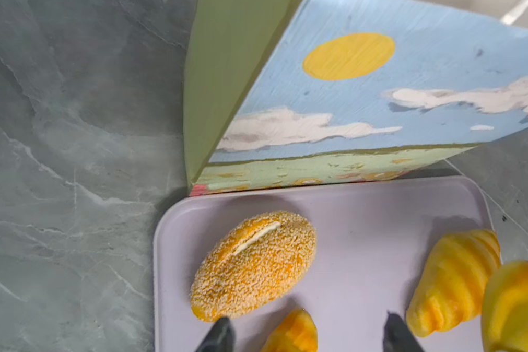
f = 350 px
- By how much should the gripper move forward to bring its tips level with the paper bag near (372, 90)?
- around 76 millimeters
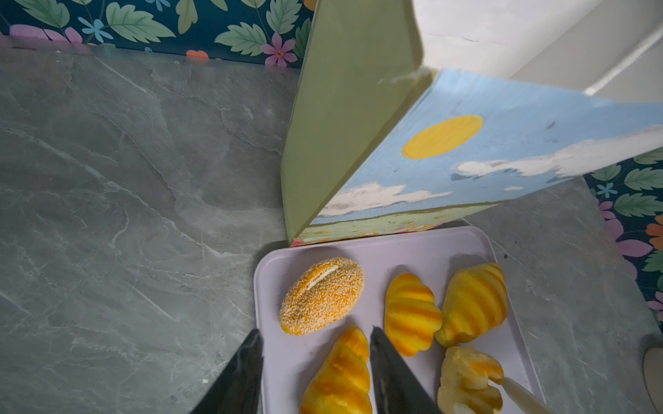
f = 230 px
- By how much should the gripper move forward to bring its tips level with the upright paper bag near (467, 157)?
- around 51 millimeters
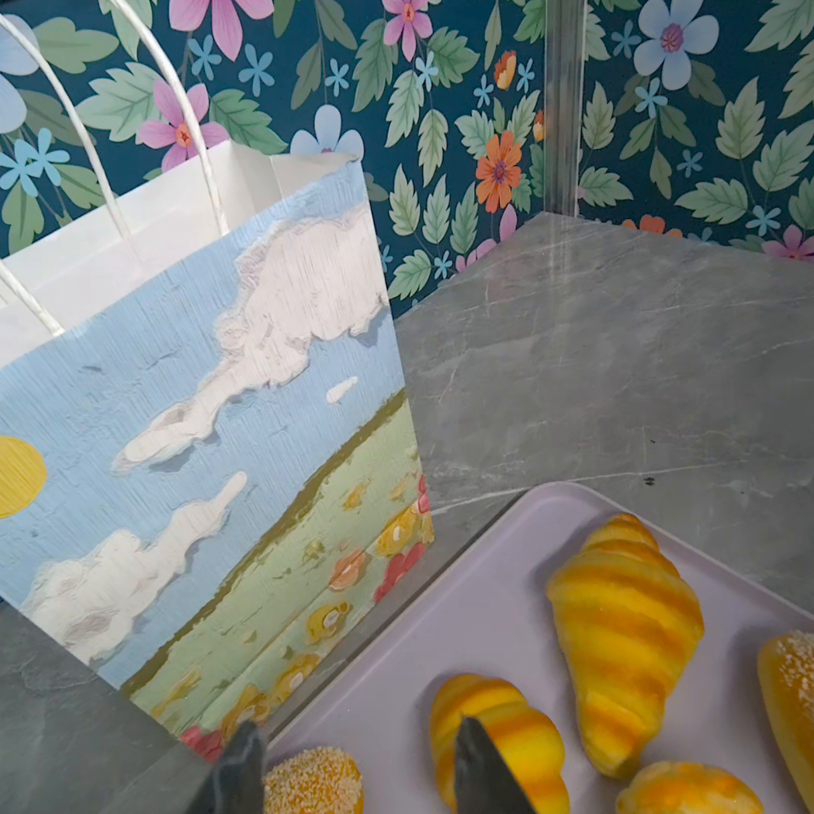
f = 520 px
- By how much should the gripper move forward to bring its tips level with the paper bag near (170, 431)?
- around 135 millimeters
